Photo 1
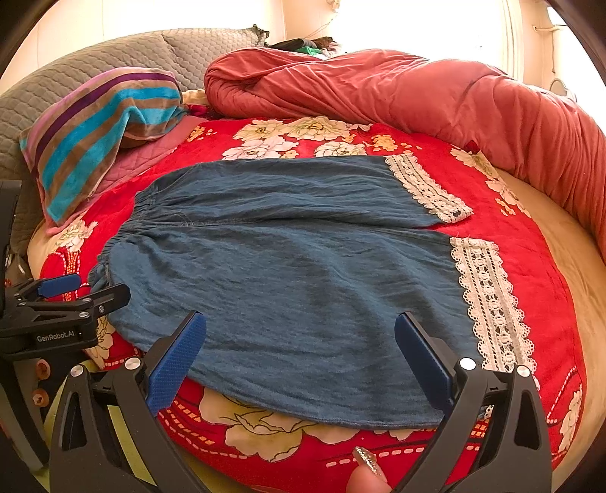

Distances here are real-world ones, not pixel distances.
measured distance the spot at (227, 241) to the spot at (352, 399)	20.0 centimetres
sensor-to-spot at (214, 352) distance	16.2 centimetres
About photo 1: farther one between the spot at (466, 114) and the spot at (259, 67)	the spot at (259, 67)
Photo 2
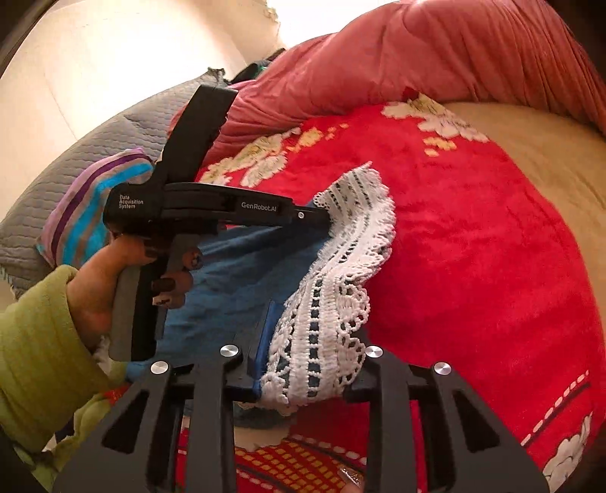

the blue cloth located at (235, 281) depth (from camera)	21.9 centimetres
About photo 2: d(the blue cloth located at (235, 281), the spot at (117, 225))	13.0 centimetres
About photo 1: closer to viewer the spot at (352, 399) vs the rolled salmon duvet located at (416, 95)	the spot at (352, 399)
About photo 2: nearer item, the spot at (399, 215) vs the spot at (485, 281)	the spot at (485, 281)
